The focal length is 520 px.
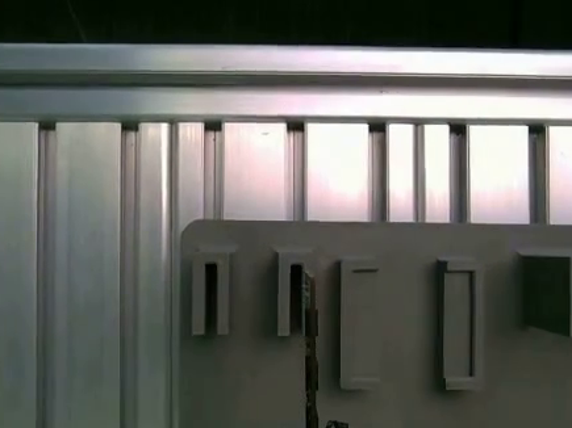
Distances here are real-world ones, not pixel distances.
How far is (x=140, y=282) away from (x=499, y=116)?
192mm

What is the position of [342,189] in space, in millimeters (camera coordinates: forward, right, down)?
(253, 27, -11)

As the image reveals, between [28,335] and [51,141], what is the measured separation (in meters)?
0.09

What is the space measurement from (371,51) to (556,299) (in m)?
0.14

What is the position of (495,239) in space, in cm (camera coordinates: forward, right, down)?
(24.8, 9.9, 1.2)

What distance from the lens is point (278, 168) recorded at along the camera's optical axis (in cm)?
25.2

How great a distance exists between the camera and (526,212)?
0.840 ft

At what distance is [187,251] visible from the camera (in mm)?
241

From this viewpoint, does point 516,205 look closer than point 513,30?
Yes

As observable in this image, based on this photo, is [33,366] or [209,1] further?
[209,1]

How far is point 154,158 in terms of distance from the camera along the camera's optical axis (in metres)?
0.25

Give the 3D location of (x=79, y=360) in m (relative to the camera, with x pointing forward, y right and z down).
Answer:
(0.240, -0.097, 0.069)

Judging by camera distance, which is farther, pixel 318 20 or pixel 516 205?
pixel 318 20

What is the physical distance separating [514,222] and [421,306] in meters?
0.06

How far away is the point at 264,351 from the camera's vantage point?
23.9cm

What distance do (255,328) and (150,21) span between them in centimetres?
96.2

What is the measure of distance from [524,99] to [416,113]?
0.179 ft

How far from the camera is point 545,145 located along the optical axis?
0.854ft

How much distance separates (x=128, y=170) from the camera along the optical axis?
0.25m

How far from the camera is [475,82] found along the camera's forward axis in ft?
0.85

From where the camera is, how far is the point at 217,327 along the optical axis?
0.710 feet
